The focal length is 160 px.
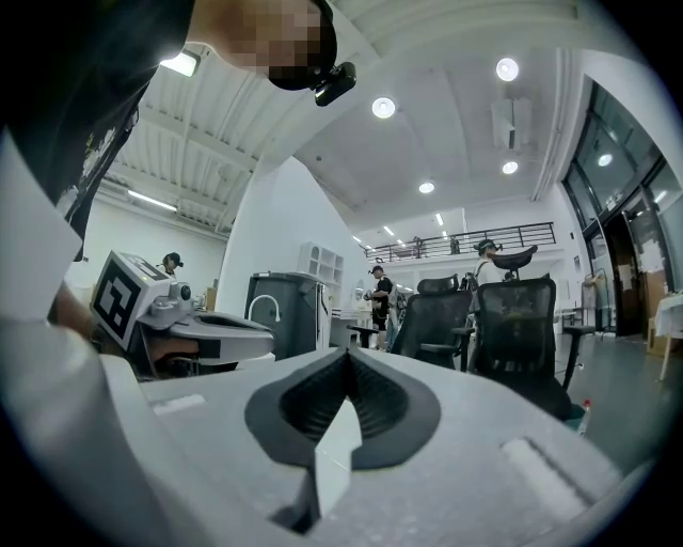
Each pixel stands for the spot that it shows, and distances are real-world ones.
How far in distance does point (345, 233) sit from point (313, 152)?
10.849ft

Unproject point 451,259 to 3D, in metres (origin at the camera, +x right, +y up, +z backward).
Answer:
(3.521, 0.442, -4.768)

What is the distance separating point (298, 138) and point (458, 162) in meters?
5.61

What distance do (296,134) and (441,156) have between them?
16.940 ft

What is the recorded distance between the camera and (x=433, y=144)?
3.77 meters

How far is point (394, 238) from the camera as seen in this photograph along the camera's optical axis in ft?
27.55

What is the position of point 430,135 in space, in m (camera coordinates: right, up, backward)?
(2.456, 3.965, -3.496)

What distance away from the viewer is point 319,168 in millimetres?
5408

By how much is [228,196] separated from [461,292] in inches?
152.12

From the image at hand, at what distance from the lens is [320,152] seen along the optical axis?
470.3 centimetres

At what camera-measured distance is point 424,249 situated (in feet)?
20.02

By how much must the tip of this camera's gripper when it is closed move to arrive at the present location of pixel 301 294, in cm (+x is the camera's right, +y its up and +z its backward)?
(-35.6, -12.8, -118.9)

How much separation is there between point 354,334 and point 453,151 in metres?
6.12

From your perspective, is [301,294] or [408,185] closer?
[301,294]

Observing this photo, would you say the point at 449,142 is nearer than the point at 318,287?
No

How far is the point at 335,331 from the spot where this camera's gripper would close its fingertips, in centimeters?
311.5

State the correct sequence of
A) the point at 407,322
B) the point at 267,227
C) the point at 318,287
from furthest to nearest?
the point at 267,227 > the point at 318,287 > the point at 407,322

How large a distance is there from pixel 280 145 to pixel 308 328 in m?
1.88

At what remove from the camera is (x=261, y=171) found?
1.53m

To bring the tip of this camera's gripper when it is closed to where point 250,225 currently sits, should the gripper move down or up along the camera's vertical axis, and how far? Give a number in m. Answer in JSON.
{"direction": "up", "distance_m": 0.518}

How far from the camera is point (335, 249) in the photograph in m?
3.74

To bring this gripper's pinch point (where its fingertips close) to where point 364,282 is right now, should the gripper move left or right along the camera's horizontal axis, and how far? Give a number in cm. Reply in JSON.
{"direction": "right", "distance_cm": 55.0}

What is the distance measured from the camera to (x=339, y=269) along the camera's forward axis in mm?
3475

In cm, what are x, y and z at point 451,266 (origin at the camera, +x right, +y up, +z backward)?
(355.9, 19.7, -482.7)

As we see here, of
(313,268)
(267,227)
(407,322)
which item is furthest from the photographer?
(313,268)

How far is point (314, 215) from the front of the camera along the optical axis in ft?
10.81
